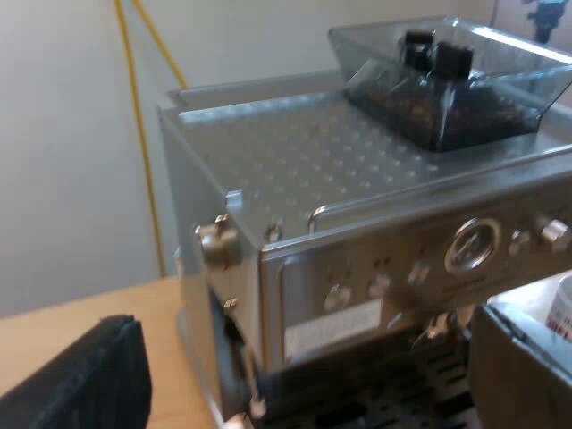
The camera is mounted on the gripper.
Can you tell how far the wooden counter @ (89, 308) is from the camera? Roughly is fine. -> 72 centimetres.
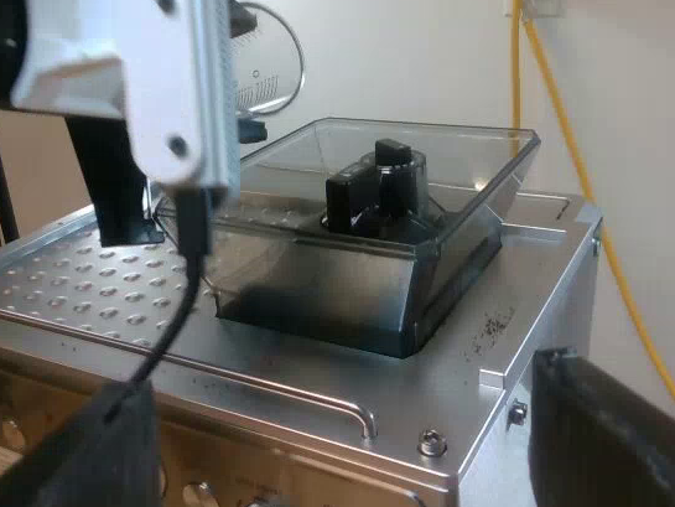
Can you tell how far the espresso machine @ (295, 361) is from the camera? Roughly is fine. -> 32 centimetres.
